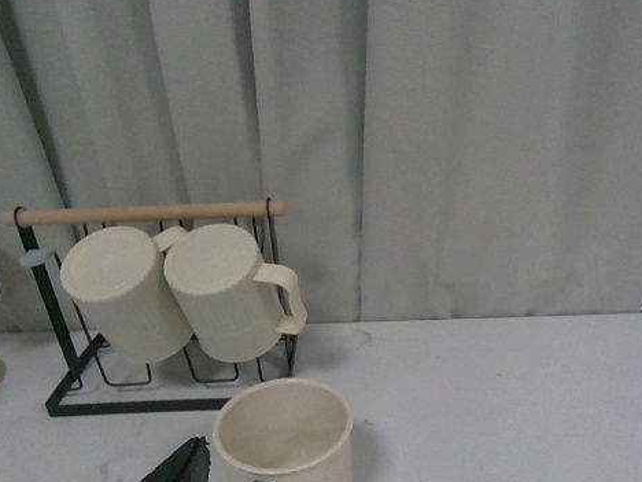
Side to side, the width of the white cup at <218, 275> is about 84 mm.
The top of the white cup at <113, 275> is 169 mm above the table.
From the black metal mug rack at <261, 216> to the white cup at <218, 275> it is 86 mm.
